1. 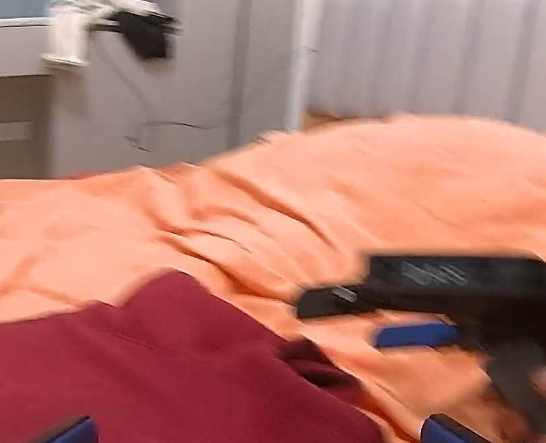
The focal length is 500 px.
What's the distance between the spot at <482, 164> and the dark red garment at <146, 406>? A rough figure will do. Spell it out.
fifty-two centimetres
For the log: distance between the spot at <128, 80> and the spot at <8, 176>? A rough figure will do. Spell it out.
seventy-seven centimetres
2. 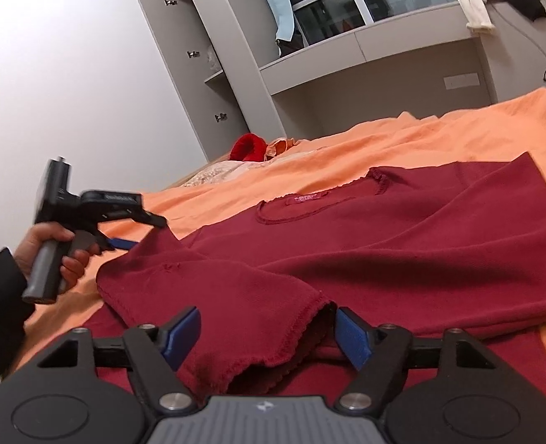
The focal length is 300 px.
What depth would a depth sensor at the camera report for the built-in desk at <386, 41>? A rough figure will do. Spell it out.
one hundred thirty-six centimetres
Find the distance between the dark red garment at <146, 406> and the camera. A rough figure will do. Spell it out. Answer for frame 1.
twenty-four centimetres
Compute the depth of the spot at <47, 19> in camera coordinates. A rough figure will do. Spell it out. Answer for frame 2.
one hundred nineteen centimetres
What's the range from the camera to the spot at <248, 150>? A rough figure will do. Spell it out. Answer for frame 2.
one hundred forty-two centimetres
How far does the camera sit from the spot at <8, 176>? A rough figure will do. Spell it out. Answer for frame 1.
two hundred seven centimetres
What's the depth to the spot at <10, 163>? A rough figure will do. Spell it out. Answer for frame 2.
one hundred fifteen centimetres
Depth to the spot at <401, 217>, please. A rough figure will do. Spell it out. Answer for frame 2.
twenty-six centimetres
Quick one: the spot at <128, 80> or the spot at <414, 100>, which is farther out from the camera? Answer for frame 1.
the spot at <128, 80>
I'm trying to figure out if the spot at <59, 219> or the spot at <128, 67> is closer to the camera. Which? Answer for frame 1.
the spot at <59, 219>
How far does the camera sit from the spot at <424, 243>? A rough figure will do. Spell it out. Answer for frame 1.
fifty-six centimetres
